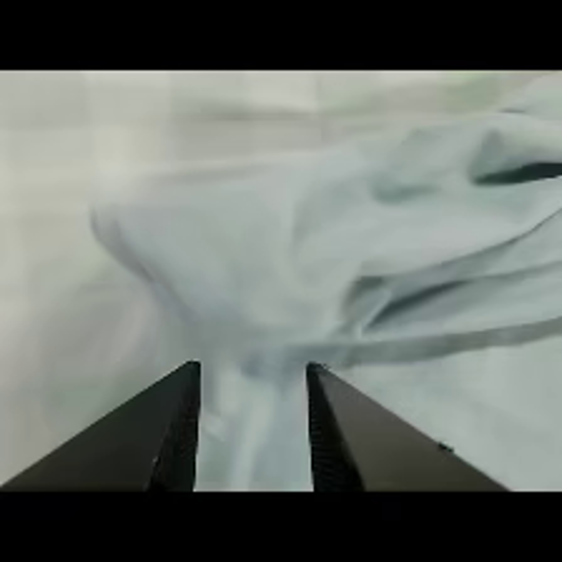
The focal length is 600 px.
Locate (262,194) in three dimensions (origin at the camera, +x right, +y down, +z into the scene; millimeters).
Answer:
(0, -49, 305)

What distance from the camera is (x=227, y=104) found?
0.300 meters

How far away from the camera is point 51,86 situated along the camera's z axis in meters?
0.275

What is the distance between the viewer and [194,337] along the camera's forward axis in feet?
0.965

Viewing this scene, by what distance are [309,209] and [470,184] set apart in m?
0.101

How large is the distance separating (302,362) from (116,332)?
9.5cm

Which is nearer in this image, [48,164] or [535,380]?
[48,164]

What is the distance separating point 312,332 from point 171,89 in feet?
0.459

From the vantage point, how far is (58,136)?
10.86 inches

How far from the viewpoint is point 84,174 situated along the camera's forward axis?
0.279 metres

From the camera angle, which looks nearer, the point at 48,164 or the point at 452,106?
the point at 48,164

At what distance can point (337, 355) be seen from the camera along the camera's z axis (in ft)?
1.041

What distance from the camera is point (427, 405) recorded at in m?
0.334

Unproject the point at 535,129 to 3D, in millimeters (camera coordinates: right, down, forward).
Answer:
(161, -95, 355)

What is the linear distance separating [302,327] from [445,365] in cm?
8.9

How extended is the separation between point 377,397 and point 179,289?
0.401 ft

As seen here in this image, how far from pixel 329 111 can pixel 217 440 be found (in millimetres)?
179

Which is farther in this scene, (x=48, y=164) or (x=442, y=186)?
(x=442, y=186)

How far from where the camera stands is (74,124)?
27.8 centimetres

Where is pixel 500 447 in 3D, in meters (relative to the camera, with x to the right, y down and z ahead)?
(0.138, 0.091, 0.349)

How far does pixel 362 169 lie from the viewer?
1.056ft
